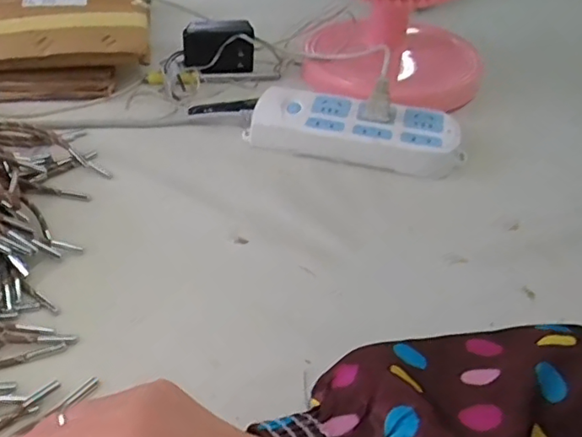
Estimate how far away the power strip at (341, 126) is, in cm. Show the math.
Edge pixels: (249, 119), (464, 155)
Actual size ~ 20.0 cm
Size in the image = sqrt((464 - 249)**2 + (155 - 119)**2) = 218 px
Focal length ~ 560 px
Distance = focal length * actual size / size in the image = 560 * 20.0 / 218 = 51.4 cm
